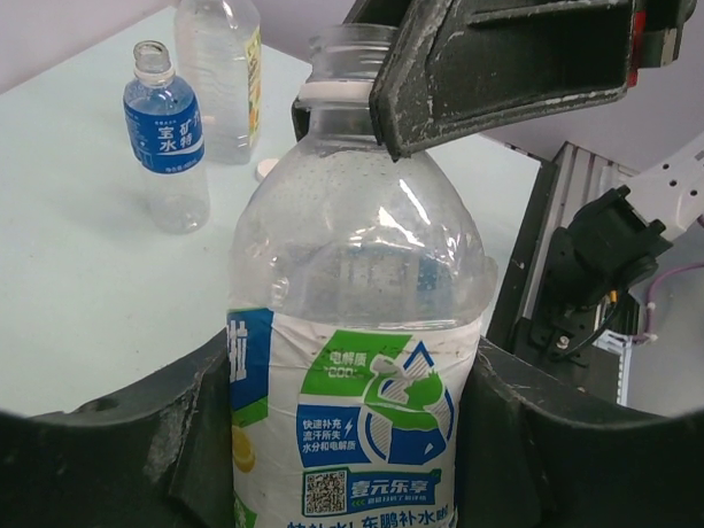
How far off is the blue bottle at (168, 139) from whoever took this picture?
Answer: 40.3 centimetres
depth of the point at (494, 219)
Answer: 61.0 centimetres
checking depth order, the point at (693, 301) or the point at (369, 75) nearer the camera?
Answer: the point at (369, 75)
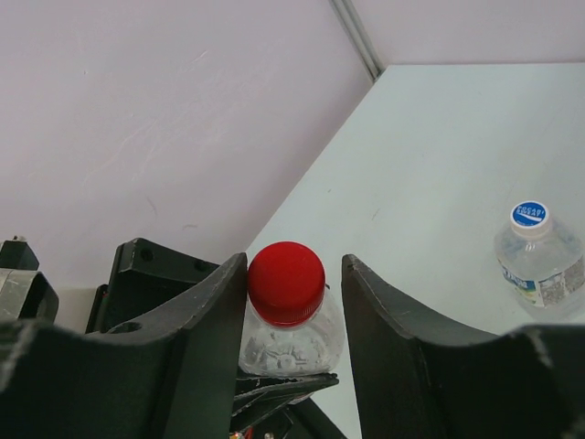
How far off is the red cap at (286, 282) from whoever took this picture?
Answer: 13.5 centimetres
depth of the blue cap at (529, 215)
Answer: 30.2 centimetres
checking depth order, the point at (504, 326) or the point at (97, 24) nearer the camera?
Answer: the point at (504, 326)
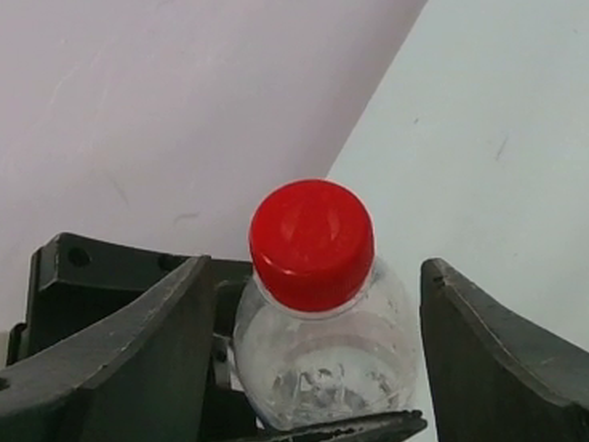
How far off is the red cap at (311, 244) from whoever took this picture?
Answer: 15.4 centimetres
depth of the point at (5, 212)
Answer: 69.7 centimetres
checking depth order, the point at (306, 321) or the point at (279, 15) nearer the camera?
Answer: the point at (306, 321)
